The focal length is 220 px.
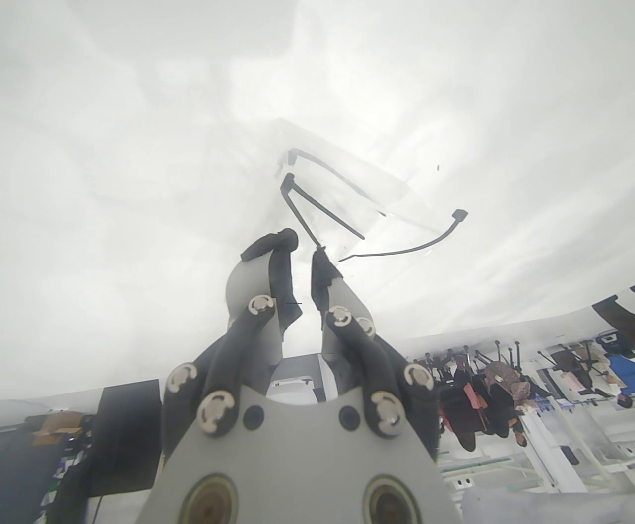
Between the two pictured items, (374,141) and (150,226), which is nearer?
(374,141)

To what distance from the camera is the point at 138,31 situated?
75 mm

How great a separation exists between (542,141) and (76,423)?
395.7cm

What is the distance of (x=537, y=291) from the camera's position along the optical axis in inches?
11.69

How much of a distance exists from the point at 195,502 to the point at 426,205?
17.6 cm

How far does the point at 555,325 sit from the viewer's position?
307.1 centimetres

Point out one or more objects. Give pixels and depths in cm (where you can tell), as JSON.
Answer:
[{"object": "white bench", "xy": [124, 148], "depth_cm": 10.2}, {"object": "thin black zip tie", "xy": [297, 211]}]

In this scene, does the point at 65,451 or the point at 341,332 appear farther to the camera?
the point at 65,451

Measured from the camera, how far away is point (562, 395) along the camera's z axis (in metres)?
3.948

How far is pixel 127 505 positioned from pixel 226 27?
0.940 metres

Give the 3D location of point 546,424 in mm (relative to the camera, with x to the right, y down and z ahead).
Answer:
(4354, 2958, 3984)

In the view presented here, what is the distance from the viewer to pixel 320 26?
8.0cm

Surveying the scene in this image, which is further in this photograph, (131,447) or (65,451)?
(65,451)

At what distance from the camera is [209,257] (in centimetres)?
16.3

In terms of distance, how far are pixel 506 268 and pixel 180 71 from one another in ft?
1.037

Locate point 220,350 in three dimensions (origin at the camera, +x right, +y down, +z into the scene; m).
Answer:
(-0.030, 0.032, 0.079)

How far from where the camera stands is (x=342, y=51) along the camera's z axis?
86mm

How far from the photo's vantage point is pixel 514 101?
109mm
